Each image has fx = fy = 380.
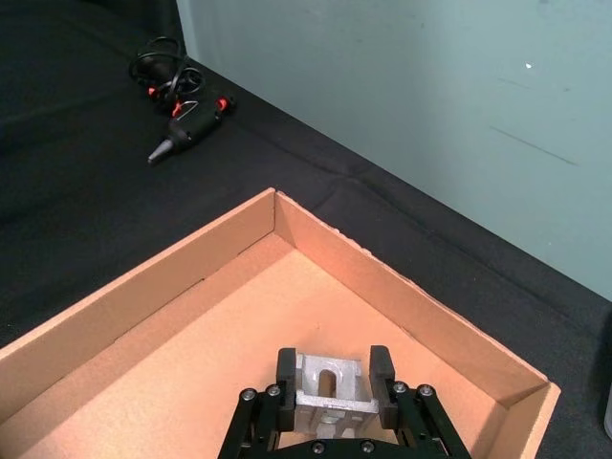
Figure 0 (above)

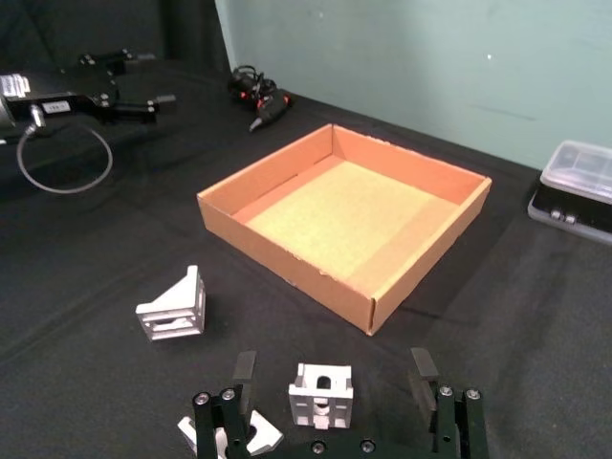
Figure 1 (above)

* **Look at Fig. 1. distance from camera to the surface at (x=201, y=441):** 120 mm
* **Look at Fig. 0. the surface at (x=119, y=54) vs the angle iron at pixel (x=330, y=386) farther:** the surface at (x=119, y=54)
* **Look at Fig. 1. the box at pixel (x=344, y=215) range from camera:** 385 mm
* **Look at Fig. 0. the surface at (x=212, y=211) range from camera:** 297 mm
